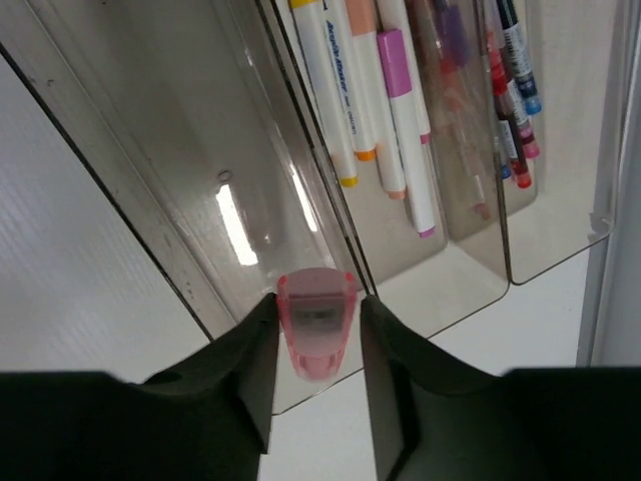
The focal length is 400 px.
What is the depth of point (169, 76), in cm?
18.1
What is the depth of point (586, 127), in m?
0.279
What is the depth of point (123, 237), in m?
0.205
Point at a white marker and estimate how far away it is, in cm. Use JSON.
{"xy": [391, 40], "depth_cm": 19.1}
